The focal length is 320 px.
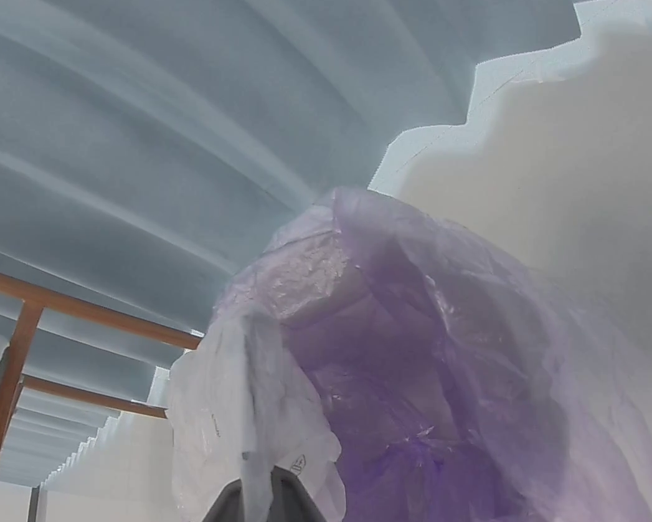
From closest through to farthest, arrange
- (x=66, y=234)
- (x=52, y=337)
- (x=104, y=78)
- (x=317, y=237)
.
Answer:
(x=317, y=237) < (x=104, y=78) < (x=66, y=234) < (x=52, y=337)

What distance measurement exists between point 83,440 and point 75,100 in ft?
4.914

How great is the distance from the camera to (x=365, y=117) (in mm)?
488

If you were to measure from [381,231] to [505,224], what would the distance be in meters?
0.291

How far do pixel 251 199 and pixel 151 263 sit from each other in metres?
0.227

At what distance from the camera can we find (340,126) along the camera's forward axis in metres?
0.467

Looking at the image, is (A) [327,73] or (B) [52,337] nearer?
(A) [327,73]

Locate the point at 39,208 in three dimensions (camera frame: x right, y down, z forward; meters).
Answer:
(-0.471, -0.110, 0.415)

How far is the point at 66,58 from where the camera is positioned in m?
0.317

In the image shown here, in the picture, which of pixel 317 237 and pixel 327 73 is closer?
pixel 317 237

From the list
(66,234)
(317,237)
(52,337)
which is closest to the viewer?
(317,237)

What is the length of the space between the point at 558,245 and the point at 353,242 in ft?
0.938

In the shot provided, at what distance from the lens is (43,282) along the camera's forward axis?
432 mm

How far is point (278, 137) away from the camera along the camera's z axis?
40.5cm

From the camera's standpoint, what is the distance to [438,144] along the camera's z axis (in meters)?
0.506

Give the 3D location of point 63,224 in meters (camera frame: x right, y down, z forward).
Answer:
(-0.443, -0.081, 0.444)

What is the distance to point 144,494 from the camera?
64.1cm

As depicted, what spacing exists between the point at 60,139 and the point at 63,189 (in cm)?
6.9

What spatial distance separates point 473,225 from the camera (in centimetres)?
40.2

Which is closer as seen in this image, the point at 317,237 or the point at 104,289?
the point at 317,237

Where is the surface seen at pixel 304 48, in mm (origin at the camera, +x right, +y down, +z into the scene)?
(-19, -286, 403)

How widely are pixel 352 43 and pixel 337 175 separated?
0.180 metres

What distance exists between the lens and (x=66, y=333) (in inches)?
21.17
